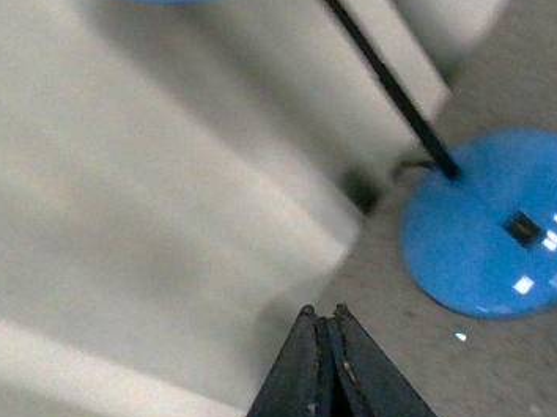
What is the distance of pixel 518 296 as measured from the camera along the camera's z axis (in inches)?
15.74

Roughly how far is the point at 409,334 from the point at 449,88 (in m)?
0.22

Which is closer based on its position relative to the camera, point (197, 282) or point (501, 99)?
point (197, 282)

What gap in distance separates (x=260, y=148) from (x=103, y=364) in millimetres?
166

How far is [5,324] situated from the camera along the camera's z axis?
32.9 centimetres

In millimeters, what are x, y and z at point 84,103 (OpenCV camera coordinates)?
(-104, -56, 331)

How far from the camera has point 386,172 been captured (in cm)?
50.3

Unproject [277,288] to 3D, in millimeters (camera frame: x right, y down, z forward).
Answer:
(-1, 60, 471)

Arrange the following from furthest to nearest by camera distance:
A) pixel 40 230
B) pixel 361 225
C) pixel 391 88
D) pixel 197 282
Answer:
pixel 361 225
pixel 197 282
pixel 391 88
pixel 40 230

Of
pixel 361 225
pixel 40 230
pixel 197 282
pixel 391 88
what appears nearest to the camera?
pixel 40 230

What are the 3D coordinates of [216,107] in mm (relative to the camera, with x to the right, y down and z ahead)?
(-38, -61, 379)

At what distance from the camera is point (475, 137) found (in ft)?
1.65

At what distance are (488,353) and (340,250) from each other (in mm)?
134

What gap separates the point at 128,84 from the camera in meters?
0.34

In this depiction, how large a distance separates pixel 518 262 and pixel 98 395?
0.914ft

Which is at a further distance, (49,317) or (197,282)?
(197,282)

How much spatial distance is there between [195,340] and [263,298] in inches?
2.60

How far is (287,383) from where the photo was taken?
8.0cm

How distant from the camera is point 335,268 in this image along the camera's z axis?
1.641ft

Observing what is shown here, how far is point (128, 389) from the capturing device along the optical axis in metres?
0.39

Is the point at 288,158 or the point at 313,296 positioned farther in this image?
the point at 313,296

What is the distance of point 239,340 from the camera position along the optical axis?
0.46 meters

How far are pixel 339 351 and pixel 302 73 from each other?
0.35 m
